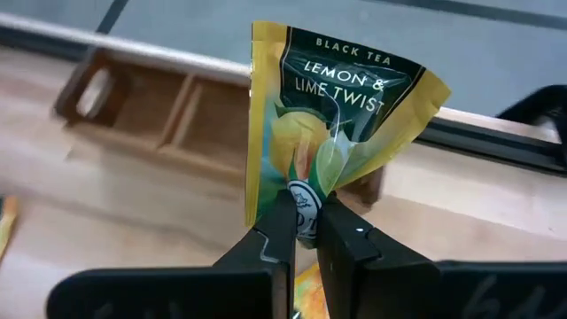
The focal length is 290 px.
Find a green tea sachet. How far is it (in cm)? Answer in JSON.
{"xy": [347, 100], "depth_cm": 9.6}
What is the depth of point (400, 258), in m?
0.061
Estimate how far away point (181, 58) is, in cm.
29.0
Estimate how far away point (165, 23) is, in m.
1.371
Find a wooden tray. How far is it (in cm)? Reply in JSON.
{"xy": [154, 120], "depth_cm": 26.7}
